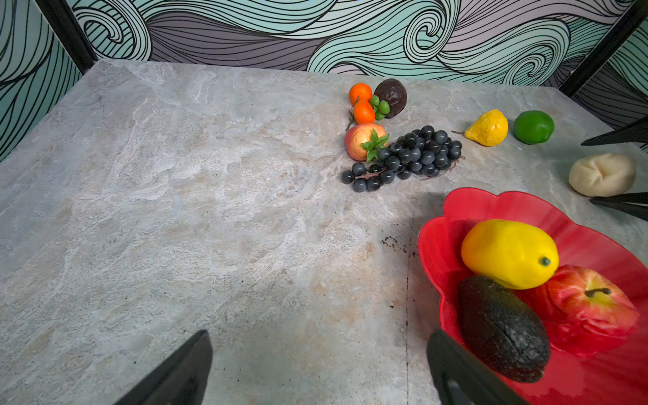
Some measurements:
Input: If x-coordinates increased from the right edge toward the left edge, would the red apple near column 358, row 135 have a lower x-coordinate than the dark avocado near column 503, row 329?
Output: no
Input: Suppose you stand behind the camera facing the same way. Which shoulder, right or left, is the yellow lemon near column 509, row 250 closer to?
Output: right
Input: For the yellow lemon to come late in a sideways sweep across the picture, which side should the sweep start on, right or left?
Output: left
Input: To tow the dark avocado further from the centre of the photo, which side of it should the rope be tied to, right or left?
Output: right
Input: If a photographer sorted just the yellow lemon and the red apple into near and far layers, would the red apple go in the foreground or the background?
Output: the background
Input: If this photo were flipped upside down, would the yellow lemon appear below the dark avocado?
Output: yes
